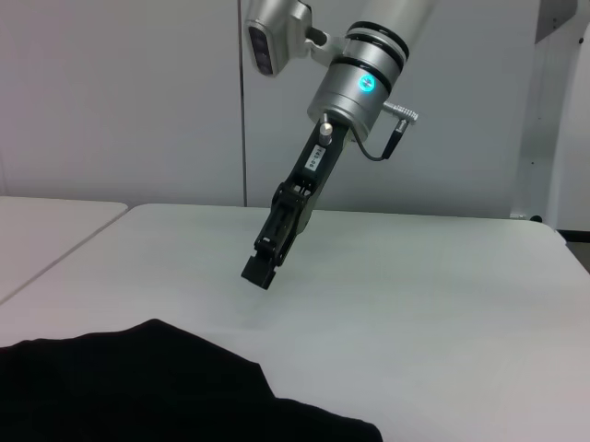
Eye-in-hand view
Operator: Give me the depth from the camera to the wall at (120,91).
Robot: 31.0 inches
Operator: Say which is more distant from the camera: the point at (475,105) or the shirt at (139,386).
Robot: The point at (475,105)
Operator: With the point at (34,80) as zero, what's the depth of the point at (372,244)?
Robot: -5.1 inches
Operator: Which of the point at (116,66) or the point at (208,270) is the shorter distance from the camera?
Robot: The point at (208,270)
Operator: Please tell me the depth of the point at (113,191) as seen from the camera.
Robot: 33.1 inches
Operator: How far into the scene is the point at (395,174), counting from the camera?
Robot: 30.5 inches
